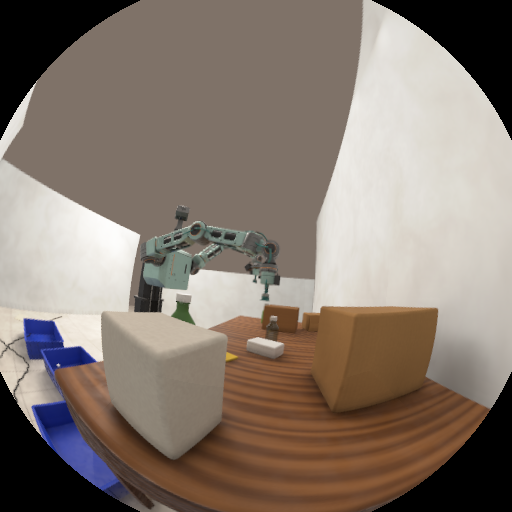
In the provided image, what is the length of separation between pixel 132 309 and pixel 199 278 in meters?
2.44

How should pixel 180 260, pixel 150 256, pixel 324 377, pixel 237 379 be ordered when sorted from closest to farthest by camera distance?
pixel 324 377
pixel 237 379
pixel 150 256
pixel 180 260

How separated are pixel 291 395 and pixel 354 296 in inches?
41.49

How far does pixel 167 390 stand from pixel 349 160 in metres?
1.75

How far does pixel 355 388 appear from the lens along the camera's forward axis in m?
0.21

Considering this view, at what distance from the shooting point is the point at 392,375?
0.682ft

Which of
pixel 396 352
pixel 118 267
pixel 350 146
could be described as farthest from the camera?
pixel 118 267

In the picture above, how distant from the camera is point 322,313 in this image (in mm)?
430

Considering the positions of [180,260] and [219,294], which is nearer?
[180,260]

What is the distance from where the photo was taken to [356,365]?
0.23 metres

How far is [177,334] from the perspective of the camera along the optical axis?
0.582 ft

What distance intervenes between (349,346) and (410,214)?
648 mm

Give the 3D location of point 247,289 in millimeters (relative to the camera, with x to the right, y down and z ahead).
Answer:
(-170, 670, 3334)

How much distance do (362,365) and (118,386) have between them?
1.310ft

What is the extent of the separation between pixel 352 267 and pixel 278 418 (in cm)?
127.5

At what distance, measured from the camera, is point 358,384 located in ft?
0.71

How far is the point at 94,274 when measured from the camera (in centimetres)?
226.1

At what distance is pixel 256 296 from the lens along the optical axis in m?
3.27

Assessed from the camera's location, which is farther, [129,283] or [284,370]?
[129,283]

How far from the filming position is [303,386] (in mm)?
337

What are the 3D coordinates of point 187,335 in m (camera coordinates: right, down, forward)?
(-0.085, 0.099, 0.183)

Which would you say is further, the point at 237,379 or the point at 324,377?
the point at 237,379

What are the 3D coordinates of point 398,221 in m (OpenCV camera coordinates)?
(0.679, -0.164, 0.593)
